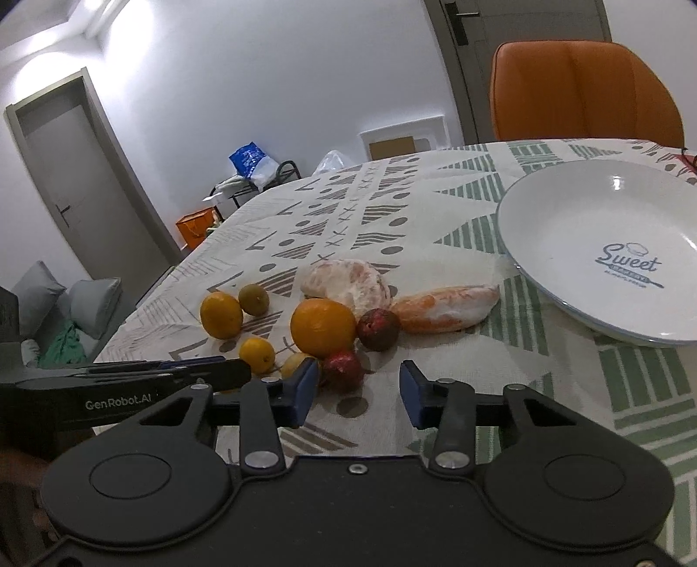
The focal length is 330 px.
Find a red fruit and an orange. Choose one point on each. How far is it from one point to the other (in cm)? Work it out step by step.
Red fruit: pixel (342, 370), depth ≈ 17.2 cm
Orange: pixel (323, 326), depth ≈ 18.6 cm
Gap in the image plane ≈ 2.6 cm
Depth gap = 18.6 - 17.2 = 1.4 cm
Straight-line distance = √(gap in the image plane² + depth gap²) = √(2.6² + 1.4²) = 3.0 cm
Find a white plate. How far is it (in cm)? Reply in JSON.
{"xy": [603, 235], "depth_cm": 19.4}
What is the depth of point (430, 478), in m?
0.052
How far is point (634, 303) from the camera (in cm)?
14.3
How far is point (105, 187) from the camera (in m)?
1.920
